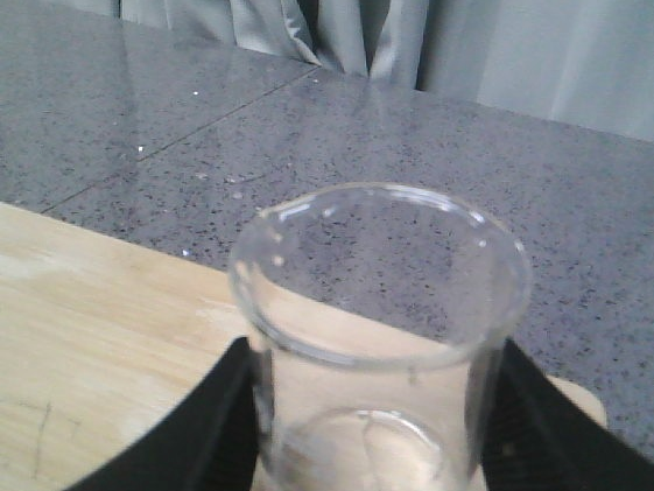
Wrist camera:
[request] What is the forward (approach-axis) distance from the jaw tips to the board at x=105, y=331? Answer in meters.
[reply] 0.037 metres
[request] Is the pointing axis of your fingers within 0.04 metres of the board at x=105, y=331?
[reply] No
